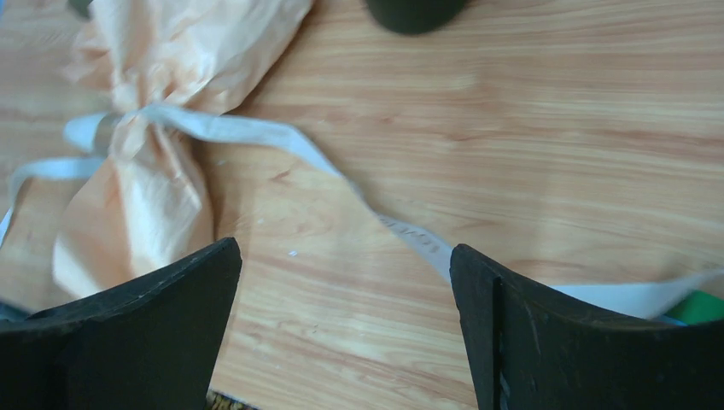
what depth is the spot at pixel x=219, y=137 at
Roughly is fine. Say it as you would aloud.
Thirty-two centimetres

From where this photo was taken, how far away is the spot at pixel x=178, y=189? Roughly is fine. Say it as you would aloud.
Thirty-two centimetres

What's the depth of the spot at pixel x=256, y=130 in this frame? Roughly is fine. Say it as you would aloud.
Thirty-three centimetres

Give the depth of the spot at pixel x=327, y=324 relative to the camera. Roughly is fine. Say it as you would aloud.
Thirty centimetres

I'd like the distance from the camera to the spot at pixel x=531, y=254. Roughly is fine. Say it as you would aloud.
Twenty-five centimetres

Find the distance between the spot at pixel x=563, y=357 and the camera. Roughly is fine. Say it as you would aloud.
Six centimetres

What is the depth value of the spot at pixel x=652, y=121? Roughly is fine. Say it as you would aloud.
Twenty-three centimetres

